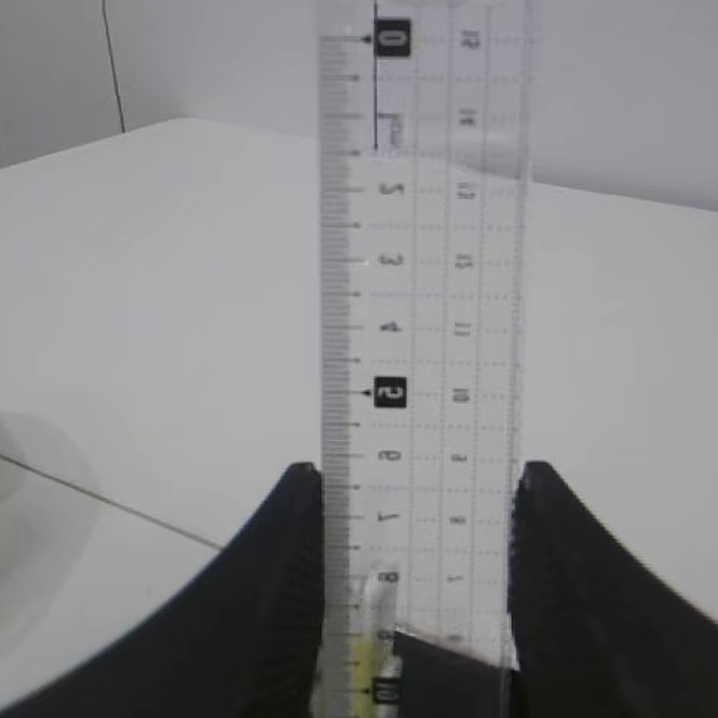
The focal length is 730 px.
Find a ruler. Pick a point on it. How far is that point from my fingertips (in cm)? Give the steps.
Where the fingertips would meet: pixel (414, 484), depth: about 12.1 cm
Ruler: pixel (422, 299), depth: about 10.9 cm
Ahead = object depth - fingertip depth = 10.9 - 12.1 = -1.2 cm
Right of the fingertips: about 0.1 cm
Down from the fingertips: about -3.0 cm
Distance = sqrt(ahead^2 + right^2 + down^2) = sqrt((-1.2)^2 + 0.1^2 + (-3.0)^2) = 3.2 cm
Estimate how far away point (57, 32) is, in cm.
98.5
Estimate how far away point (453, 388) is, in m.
0.111
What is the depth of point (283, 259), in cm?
58.6
